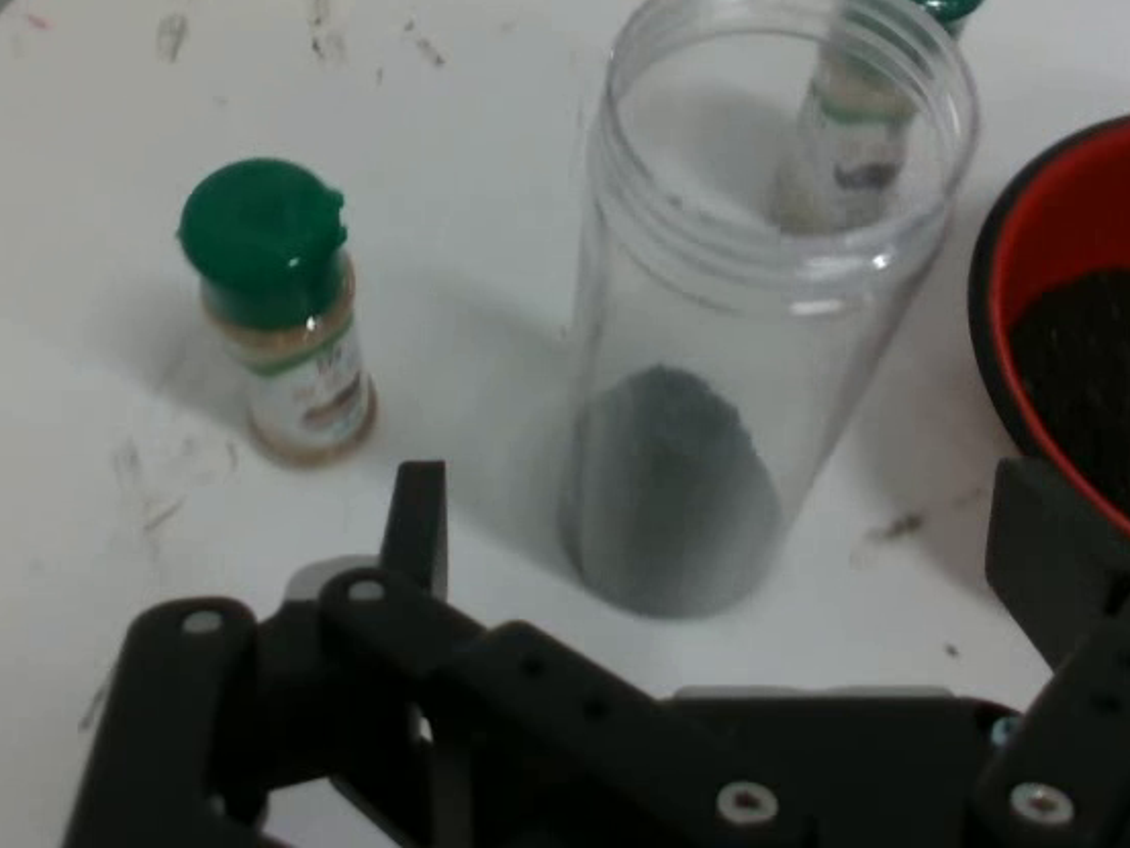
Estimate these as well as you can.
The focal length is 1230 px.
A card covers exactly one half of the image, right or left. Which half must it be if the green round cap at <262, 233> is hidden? left
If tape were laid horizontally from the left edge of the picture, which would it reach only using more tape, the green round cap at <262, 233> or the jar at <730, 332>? the jar
